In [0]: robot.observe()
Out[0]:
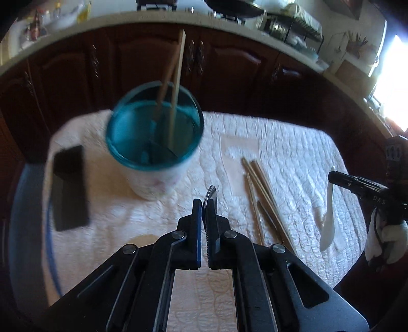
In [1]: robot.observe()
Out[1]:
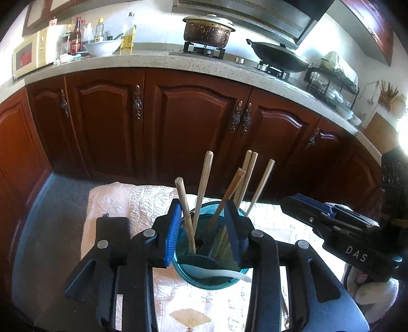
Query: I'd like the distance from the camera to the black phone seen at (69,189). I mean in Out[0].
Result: 20.3 cm.
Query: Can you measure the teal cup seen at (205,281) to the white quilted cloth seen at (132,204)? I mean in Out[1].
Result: 20.7 cm.
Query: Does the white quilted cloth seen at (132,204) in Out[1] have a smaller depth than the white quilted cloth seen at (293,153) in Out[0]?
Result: Yes.
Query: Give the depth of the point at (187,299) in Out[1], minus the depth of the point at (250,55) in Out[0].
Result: -34.7 cm.
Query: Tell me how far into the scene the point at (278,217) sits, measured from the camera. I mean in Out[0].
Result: 26.9 cm.
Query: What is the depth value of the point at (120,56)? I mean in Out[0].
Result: 44.0 cm.
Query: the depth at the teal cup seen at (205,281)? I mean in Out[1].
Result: 17.6 cm.
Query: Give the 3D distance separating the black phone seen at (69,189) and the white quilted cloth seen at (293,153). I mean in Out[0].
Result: 52.5 cm.
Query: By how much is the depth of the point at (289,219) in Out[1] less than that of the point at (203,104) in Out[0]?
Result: 40.9 cm.
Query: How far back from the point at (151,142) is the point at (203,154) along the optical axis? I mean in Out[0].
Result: 9.7 cm.
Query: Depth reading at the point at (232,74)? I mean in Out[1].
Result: 46.7 cm.
